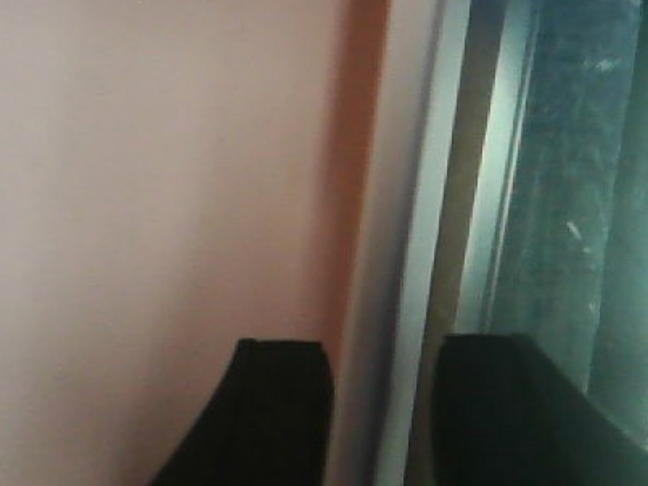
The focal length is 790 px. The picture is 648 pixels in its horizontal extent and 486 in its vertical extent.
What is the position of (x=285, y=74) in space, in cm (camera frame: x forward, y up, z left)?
(17.1, 3.6, 0.8)

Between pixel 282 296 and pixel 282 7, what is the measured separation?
0.063 meters

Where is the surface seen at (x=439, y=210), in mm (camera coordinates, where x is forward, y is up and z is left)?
(181, 8, -27)

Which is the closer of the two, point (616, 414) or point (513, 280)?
point (616, 414)

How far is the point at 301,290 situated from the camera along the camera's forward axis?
0.175 metres

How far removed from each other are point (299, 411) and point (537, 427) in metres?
0.027

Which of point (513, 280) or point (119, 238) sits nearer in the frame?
point (119, 238)

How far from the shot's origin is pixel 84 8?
0.176 metres

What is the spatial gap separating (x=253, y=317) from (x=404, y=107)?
0.081 metres

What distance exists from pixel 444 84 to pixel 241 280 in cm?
6.3

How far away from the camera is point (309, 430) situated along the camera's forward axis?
91 mm

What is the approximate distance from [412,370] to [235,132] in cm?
6.6

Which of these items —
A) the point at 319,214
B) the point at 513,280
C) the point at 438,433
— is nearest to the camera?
the point at 438,433

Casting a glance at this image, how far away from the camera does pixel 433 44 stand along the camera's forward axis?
0.370ft

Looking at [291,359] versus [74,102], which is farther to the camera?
[74,102]

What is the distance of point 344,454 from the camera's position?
0.472 feet

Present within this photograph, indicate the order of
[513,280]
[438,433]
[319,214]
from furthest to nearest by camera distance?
[513,280] → [319,214] → [438,433]

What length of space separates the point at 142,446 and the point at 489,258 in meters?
0.091

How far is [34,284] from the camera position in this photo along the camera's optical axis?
0.188 metres

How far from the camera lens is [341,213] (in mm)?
171

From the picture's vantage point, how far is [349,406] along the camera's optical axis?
14.3 cm

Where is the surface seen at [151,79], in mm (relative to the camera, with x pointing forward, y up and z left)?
(176, 36, 37)

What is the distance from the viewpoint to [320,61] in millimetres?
169
